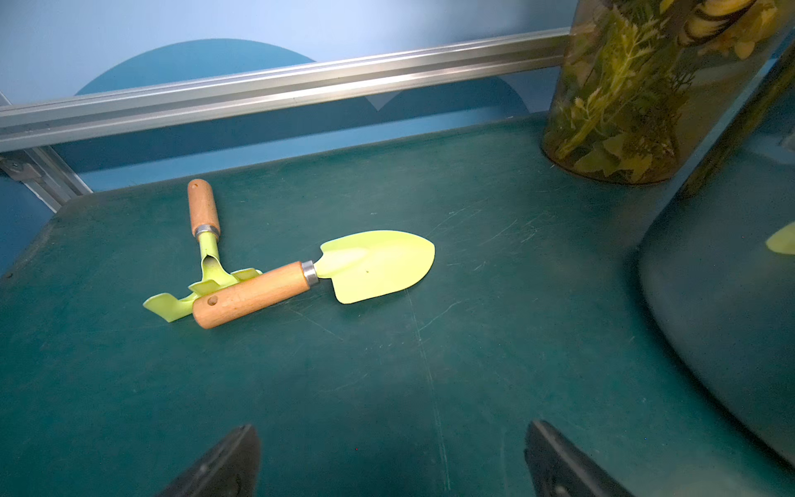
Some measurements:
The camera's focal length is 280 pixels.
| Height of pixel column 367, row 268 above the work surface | 2.4 centimetres |
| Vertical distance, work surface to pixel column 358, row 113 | 2.5 centimetres |
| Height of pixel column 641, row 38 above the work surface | 11.5 centimetres |
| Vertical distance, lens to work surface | 18.1 centimetres |
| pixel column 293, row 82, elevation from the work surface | 7.8 centimetres |
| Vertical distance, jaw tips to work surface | 7.7 centimetres |
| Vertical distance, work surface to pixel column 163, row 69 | 9.3 centimetres |
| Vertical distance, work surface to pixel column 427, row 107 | 2.0 centimetres |
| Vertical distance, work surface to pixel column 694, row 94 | 8.0 centimetres |
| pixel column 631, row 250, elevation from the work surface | 0.0 centimetres |
